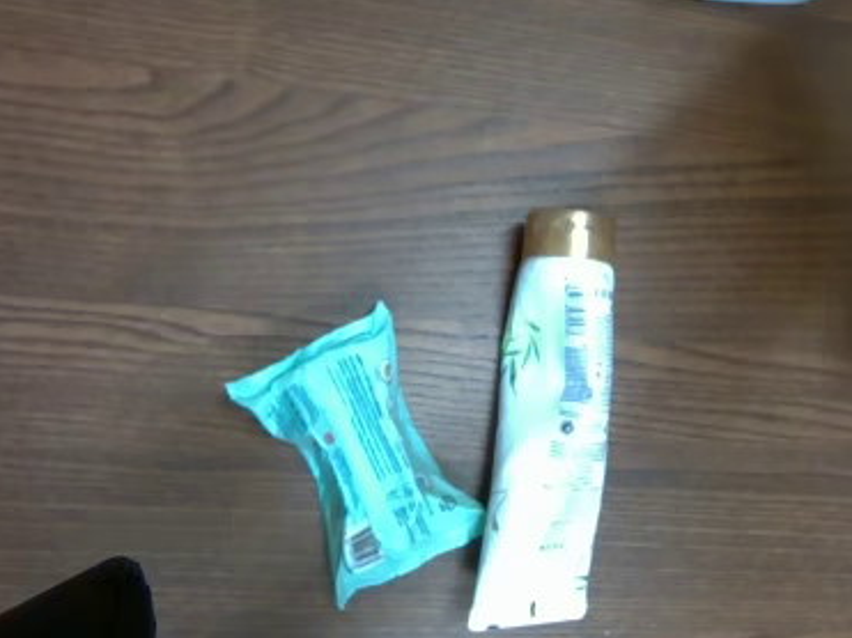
<question>Figure out the distance from the fingertips to the white tube located at (x=561, y=317). (Unit: inches)</question>
<answer>10.9 in</answer>
<question>Figure out the distance from the fingertips to the green packet located at (x=327, y=398). (Unit: inches)</question>
<answer>10.7 in</answer>
